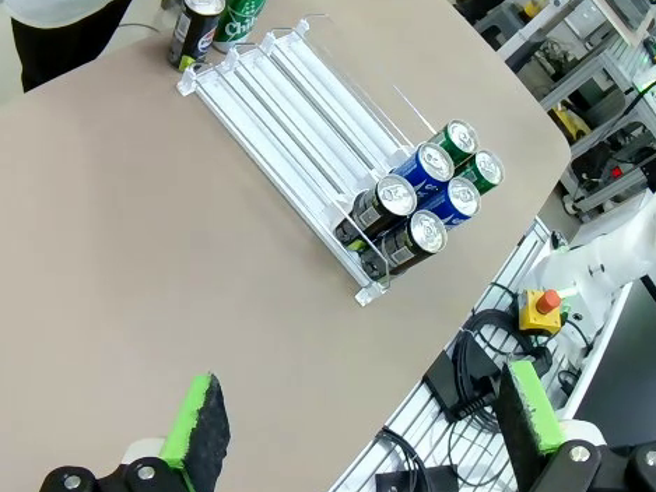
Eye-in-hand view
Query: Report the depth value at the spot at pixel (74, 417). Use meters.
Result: 0.444 metres.
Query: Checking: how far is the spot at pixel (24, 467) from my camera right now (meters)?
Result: 0.401 metres.
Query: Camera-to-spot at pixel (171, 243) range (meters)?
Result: 0.556 metres.
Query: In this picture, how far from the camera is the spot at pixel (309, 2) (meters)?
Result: 0.814 metres.
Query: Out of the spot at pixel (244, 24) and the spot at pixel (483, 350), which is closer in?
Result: The spot at pixel (244, 24).
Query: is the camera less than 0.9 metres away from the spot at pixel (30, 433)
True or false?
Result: True.
